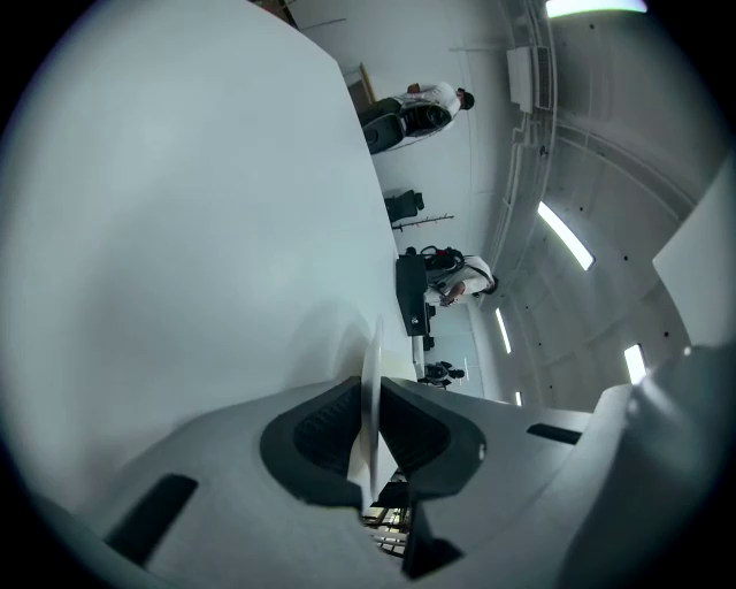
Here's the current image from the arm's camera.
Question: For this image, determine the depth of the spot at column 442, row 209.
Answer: around 336 centimetres

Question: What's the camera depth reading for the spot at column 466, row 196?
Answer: around 304 centimetres

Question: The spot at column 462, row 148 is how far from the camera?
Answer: around 233 centimetres

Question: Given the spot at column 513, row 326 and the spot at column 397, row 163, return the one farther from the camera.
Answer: the spot at column 513, row 326

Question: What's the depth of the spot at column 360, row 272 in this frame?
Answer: around 21 centimetres

